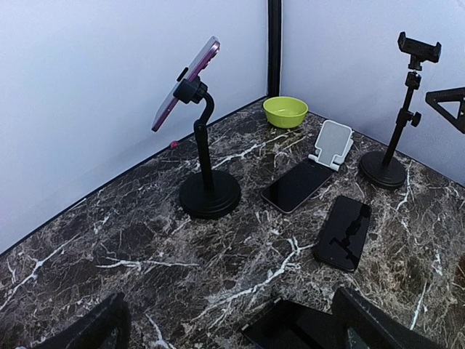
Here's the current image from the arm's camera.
What is the remaining forward travel for the fingers to reach the black phone stand seen at (x=211, y=193)? roughly 32.5 centimeters
How far must the jaws travel forward to reach the level of the dark phone seen at (x=339, y=246)? roughly 21.0 centimeters
Could you tell me how far to the left or right the dark phone seen at (x=339, y=246) is from the fingers? 17.0 centimeters right
Is the target, the black phone stand seen at (x=211, y=193), left or right of where the fingers are? left
